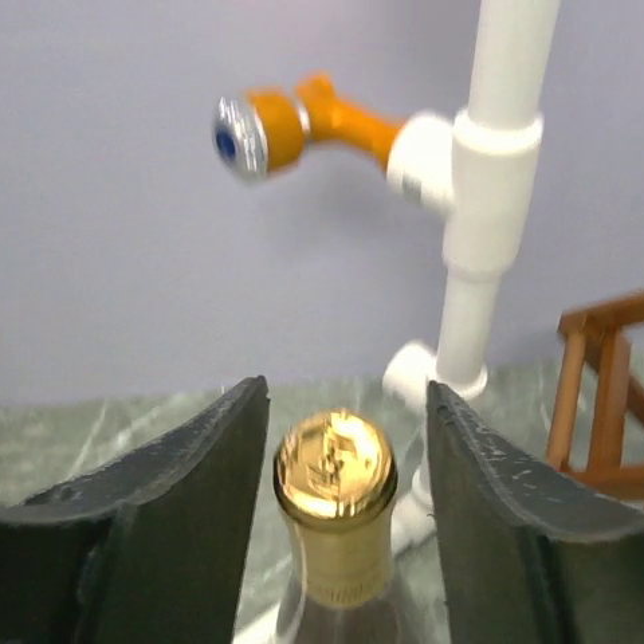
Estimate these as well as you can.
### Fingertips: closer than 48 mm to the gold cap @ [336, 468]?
yes

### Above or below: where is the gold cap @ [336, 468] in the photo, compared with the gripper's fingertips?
below

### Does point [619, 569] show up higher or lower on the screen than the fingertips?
lower

